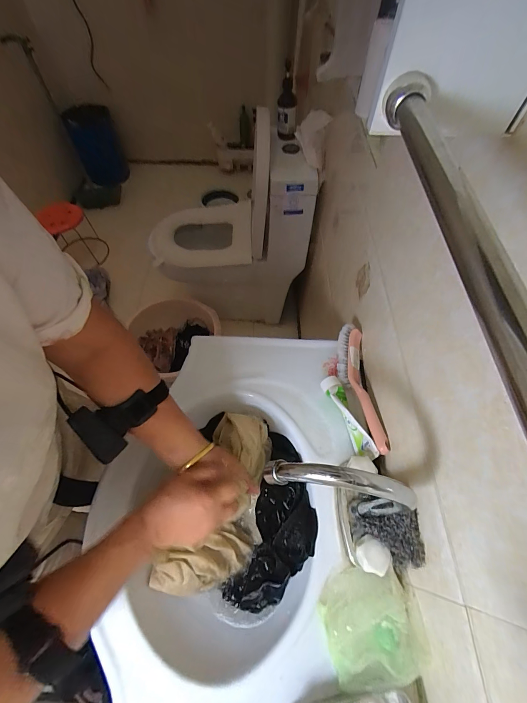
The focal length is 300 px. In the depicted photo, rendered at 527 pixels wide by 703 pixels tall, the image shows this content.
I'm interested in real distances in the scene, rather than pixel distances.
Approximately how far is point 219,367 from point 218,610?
0.371 meters

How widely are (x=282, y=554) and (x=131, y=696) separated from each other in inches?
8.87

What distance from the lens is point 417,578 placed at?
0.365 m

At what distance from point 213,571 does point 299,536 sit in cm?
13.4

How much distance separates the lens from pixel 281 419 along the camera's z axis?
1.744 feet

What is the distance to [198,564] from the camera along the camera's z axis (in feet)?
1.380

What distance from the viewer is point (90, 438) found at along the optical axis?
1.170 ft

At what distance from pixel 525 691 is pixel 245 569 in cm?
33.8

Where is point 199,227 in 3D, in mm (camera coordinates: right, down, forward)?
(-280, -542, 1313)

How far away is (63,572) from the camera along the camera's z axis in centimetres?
28.4

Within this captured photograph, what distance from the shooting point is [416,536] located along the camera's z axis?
35.8 centimetres

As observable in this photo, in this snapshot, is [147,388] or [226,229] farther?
[226,229]

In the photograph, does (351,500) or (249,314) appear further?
(249,314)

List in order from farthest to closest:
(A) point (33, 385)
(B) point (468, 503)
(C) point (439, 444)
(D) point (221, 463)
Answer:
1. (D) point (221, 463)
2. (C) point (439, 444)
3. (B) point (468, 503)
4. (A) point (33, 385)

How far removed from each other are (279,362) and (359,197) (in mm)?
628

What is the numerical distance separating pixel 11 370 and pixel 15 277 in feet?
0.224

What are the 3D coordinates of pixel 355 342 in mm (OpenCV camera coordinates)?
(173, -17, 566)

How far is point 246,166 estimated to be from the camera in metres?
2.056

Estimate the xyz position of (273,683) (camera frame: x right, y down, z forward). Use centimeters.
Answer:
(1.2, 39.4, 35.7)

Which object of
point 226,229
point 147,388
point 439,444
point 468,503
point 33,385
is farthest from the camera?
point 226,229

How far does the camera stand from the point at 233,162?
2.093m

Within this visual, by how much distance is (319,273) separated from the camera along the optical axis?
4.022ft
